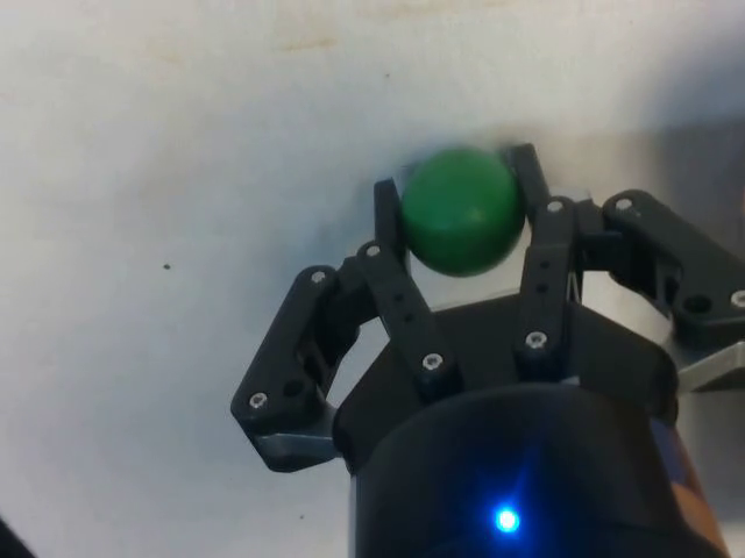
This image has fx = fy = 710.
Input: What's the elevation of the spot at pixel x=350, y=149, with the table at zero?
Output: 0.0 centimeters
